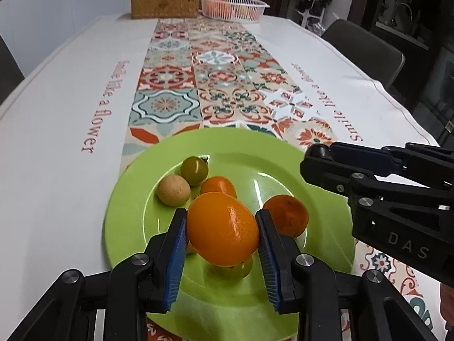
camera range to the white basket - 0.73 m
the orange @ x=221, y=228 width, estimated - 0.04 m
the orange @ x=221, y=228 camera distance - 0.10 m
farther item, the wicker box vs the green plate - The wicker box
